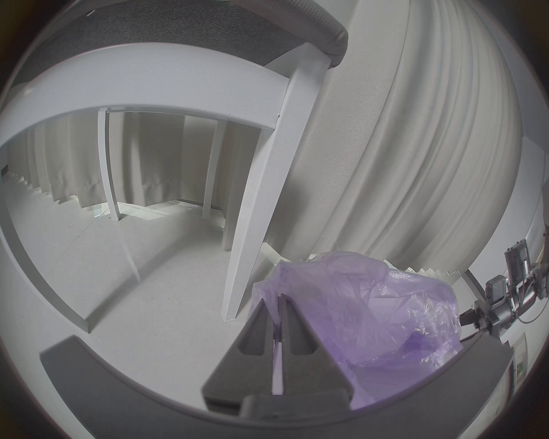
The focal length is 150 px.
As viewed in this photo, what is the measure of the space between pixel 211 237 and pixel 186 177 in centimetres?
24.0

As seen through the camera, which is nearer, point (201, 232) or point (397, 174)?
point (397, 174)

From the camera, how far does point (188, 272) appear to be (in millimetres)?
340

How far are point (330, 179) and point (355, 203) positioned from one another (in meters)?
0.140

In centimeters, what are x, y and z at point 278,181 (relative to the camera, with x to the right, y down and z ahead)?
(0.3, -3.3, 12.2)

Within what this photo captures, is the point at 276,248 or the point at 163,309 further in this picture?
the point at 276,248

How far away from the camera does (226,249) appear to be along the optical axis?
1.358 ft

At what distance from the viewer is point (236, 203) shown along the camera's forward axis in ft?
1.122

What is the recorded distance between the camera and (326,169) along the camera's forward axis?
1.081 feet

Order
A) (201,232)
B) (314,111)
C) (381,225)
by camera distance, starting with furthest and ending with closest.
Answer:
1. (201,232)
2. (381,225)
3. (314,111)

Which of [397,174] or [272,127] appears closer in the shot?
[272,127]

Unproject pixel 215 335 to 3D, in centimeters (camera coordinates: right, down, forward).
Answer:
(-12.2, 23.9, 24.6)

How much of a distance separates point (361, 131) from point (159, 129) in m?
0.536

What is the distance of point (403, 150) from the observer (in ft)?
0.889

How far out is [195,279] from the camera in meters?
0.335

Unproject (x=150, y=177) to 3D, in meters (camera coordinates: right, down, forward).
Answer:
(-0.406, -0.140, 0.388)

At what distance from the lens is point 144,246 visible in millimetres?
339

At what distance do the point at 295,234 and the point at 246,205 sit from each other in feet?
0.993

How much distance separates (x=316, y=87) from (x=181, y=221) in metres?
0.545

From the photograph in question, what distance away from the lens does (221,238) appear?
0.476 meters

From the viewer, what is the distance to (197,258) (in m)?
0.385

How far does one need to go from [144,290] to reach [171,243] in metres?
0.164

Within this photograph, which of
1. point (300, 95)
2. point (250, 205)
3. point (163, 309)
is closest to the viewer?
point (300, 95)
